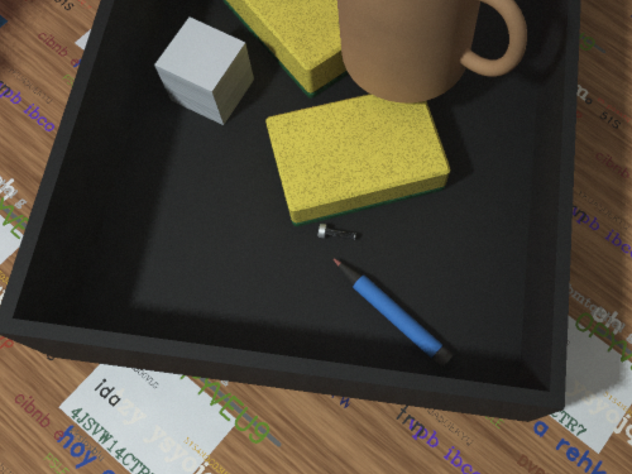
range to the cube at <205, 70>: 17.7 in.
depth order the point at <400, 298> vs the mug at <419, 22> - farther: The point at <400, 298>.
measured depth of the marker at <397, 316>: 16.4 in.
